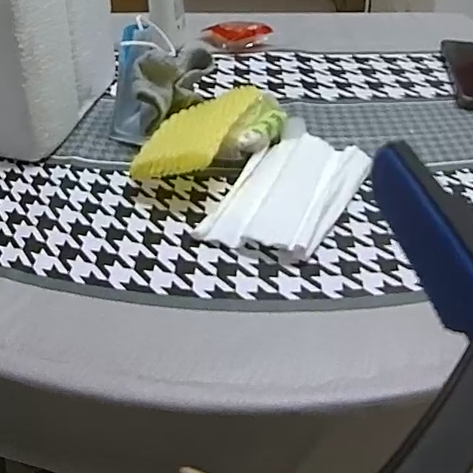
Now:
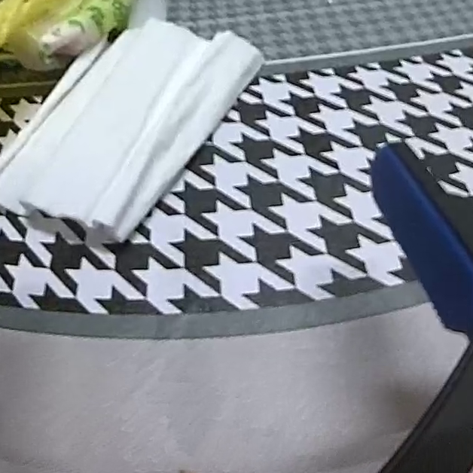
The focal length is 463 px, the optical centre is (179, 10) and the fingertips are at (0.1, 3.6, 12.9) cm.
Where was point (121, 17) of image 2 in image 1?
[279, 130]
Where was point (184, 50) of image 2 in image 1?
[328, 155]
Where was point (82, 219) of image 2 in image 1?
[285, 247]
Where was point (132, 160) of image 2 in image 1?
[309, 216]
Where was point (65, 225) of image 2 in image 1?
[263, 253]
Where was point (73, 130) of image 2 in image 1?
[268, 198]
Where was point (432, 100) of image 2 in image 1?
out of view
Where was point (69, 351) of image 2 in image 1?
[279, 321]
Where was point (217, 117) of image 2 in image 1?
[350, 196]
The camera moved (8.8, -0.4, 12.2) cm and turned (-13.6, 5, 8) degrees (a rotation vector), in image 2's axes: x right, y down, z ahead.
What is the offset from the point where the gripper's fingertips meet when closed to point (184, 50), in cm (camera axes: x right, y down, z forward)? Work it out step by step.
Match in image 1: (328, 155)
Lens distortion: too large to triangulate
Estimated depth: about 22.4 cm
Right of the camera = (x - centre x) * depth / focal length = (184 - 179) * 22.4 / 463 = 0.2 cm
Down from the camera = (y - centre y) * depth / focal length = (50 - 10) * 22.4 / 463 = 1.9 cm
From the fingertips = (right, down, depth) - fingertips = (0.2, 1.9, 22.4) - (0.1, 3.6, 12.9) = (0.1, -1.7, 9.5) cm
Would closing now pinch that exact spot? no
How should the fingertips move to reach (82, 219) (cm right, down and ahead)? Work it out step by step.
Match in image 1: (285, 247)
Lens distortion: too large to triangulate
Estimated depth: about 14.6 cm
Right of the camera: about -3.4 cm
Down from the camera: about 7.2 cm
From the fingertips = (right, down, depth) - fingertips = (-3.4, 7.2, 14.6) - (0.1, 3.6, 12.9) = (-3.5, 3.6, 1.7) cm
Would closing now pinch that exact spot? no
